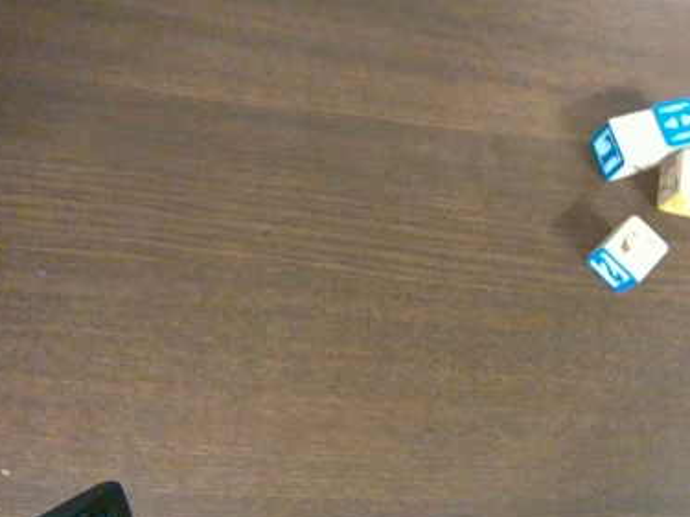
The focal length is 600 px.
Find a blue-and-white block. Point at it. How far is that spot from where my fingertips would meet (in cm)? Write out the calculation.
Where the fingertips would meet: at (424, 512), depth ≈ 9.5 cm
Blue-and-white block: at (639, 137), depth ≈ 37.1 cm
Ahead = object depth - fingertip depth = 37.1 - 9.5 = 27.6 cm
Right of the fingertips ≈ 13.1 cm
Down from the fingertips ≈ -13.6 cm
Straight-line distance = √(ahead² + right² + down²) = √(27.6² + 13.1² + (-13.6)²) = 33.4 cm
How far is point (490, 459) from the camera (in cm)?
34.6
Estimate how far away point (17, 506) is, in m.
0.307
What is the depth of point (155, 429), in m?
0.324
